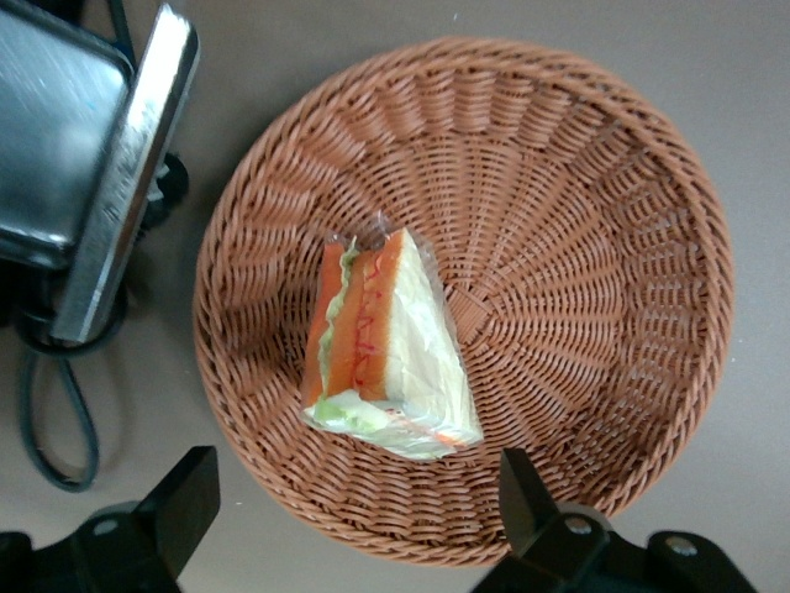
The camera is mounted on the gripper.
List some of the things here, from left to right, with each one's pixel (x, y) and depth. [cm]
1. silver metal device: [138, 143]; 20.8 cm
2. wrapped sandwich: [384, 367]; 18.8 cm
3. brown wicker basket: [579, 240]; 28.8 cm

